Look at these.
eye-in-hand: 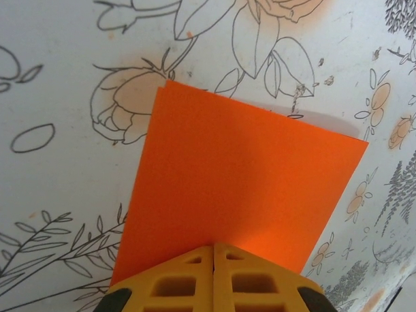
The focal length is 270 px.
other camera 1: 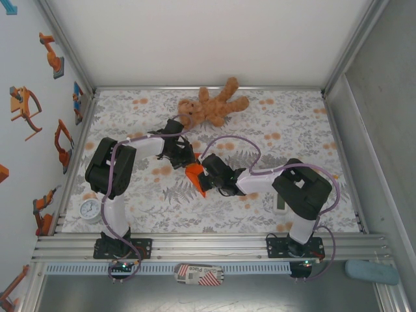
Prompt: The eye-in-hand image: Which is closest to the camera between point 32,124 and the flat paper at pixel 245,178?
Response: Point 32,124.

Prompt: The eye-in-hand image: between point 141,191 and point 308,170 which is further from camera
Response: Point 308,170.

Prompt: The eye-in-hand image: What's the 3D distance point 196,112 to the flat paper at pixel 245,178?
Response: 0.029 m.

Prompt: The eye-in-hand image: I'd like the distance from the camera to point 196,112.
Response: 0.068 m.

